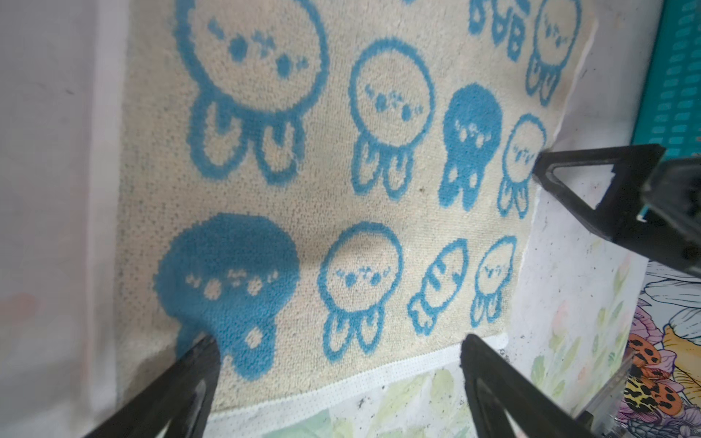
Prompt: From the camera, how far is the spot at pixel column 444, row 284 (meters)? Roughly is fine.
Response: The camera is 0.16 m from the spot at pixel column 444, row 284.

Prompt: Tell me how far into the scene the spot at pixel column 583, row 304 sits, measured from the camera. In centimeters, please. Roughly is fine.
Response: I'd say 31 cm.

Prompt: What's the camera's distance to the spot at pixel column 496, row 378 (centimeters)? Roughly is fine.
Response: Its depth is about 7 cm.

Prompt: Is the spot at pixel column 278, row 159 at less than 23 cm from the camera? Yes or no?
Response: Yes

